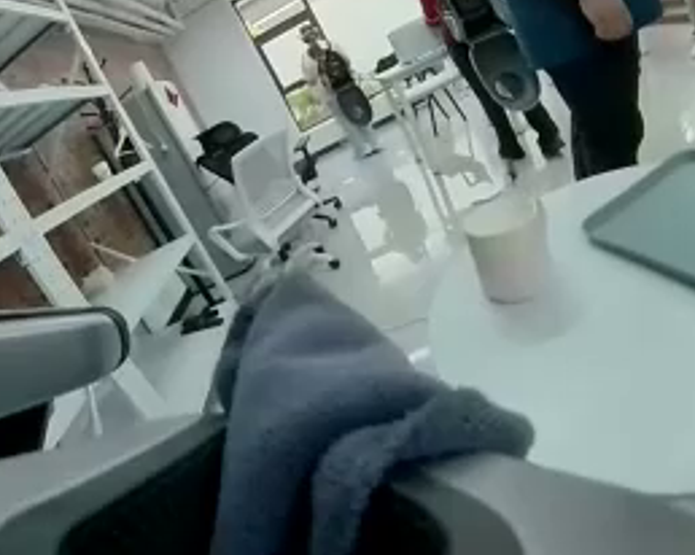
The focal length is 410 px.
measured depth of the spot at x=338, y=203	317 cm
nearest to cam (the spot at x=122, y=219|the spot at x=20, y=109)	the spot at x=20, y=109
mug visible	yes
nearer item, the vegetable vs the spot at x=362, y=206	no vegetable visible
